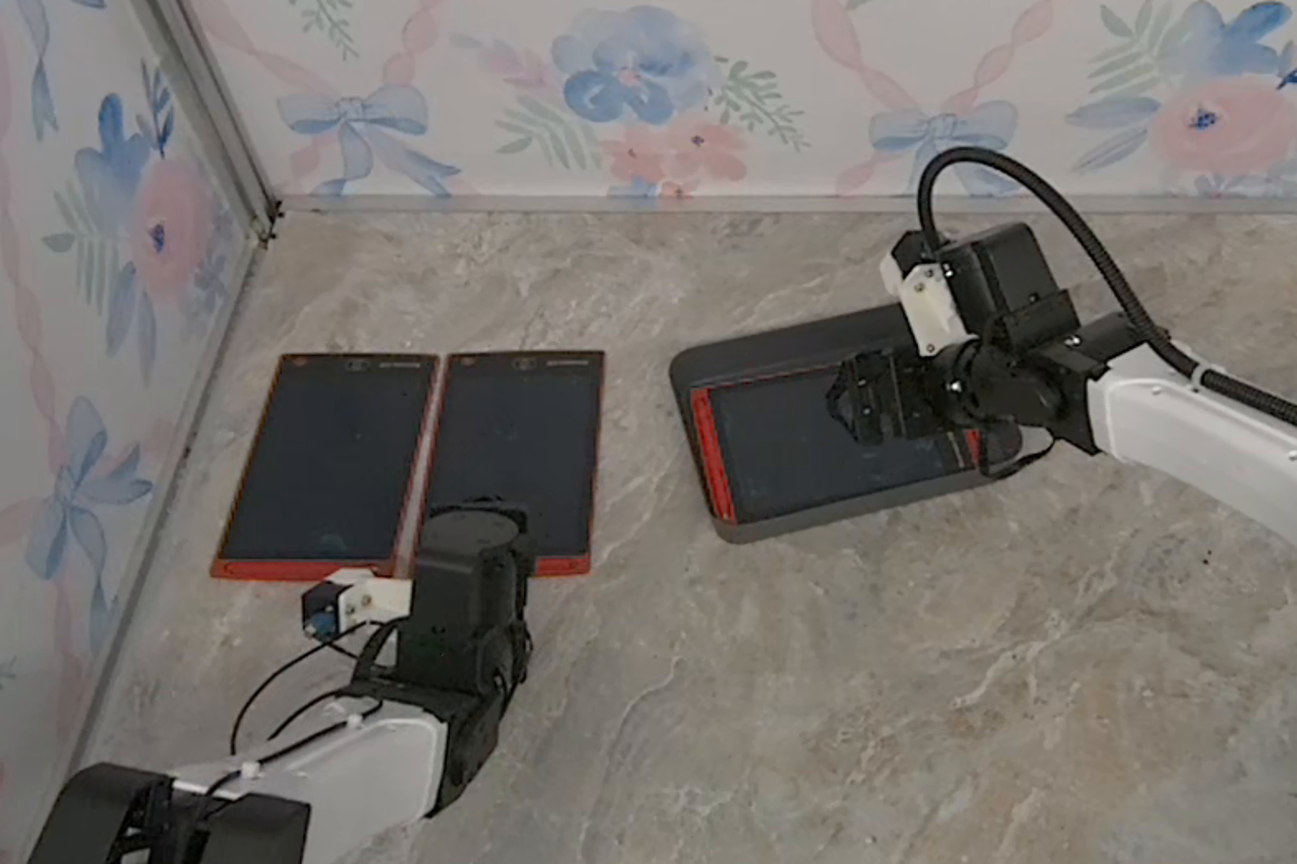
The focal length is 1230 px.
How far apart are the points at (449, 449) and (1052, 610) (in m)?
0.513
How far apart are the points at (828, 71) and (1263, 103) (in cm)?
42.0
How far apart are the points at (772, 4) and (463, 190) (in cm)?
38.6
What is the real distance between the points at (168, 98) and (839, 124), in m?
0.613
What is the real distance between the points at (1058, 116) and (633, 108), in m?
0.411
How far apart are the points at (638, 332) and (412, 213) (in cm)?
28.1
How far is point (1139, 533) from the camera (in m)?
1.002
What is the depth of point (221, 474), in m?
1.035
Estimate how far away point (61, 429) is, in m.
0.935
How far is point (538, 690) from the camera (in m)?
0.916
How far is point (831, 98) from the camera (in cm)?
116.9
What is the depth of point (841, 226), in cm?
122.4
